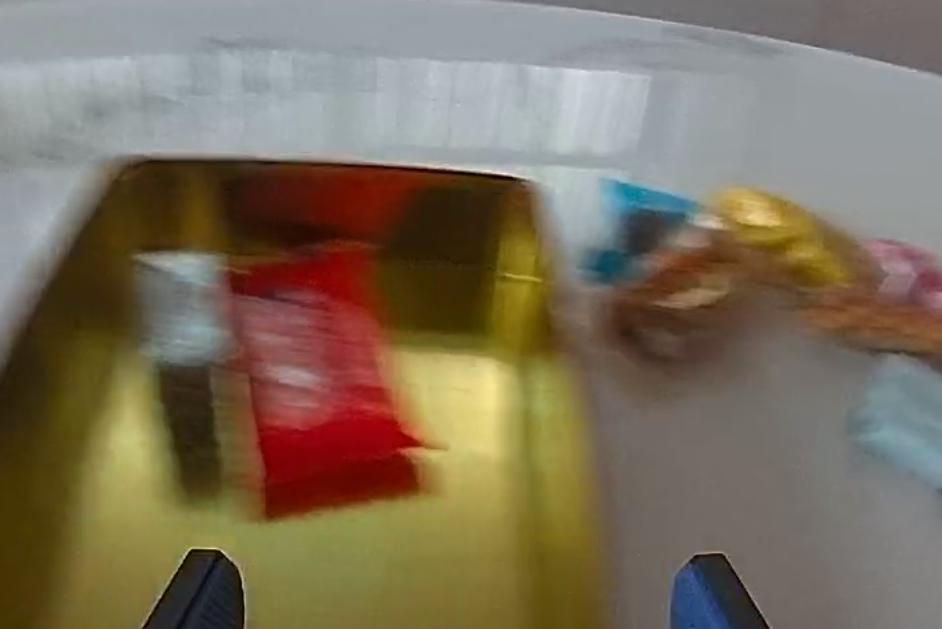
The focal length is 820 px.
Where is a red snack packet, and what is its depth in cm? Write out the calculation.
Position in the image: (334, 443)
Edge pixels: (250, 391), (382, 367)
Size in the image = √((382 - 250)² + (391 - 367)²) = 134 px
Real size ≈ 4.7 cm
Distance = focal length × real size / size in the image = 820 × 4.7 / 134 = 28.8 cm
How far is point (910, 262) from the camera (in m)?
0.344
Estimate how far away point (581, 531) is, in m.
0.205
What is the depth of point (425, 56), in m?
0.515
